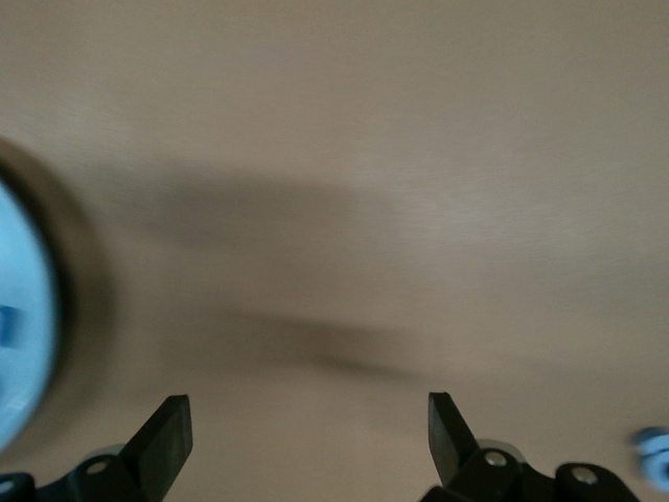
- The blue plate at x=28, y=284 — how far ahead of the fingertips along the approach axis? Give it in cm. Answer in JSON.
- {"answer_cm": 5.8}
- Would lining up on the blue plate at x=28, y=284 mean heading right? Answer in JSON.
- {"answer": false}
